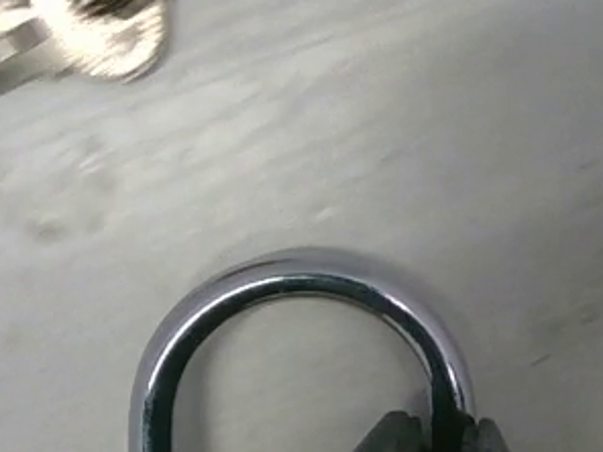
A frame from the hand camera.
depth at pixel <587, 247>: 14 cm
distance pixel <53, 296> to pixel <329, 110>: 6 cm
direct distance pixel <131, 80>–pixel <559, 188>: 7 cm
straight-line distance pixel <210, 365> to pixel <587, 247>: 7 cm
distance from camera to pixel <53, 296>: 16 cm
estimated depth of pixel <210, 365>: 15 cm
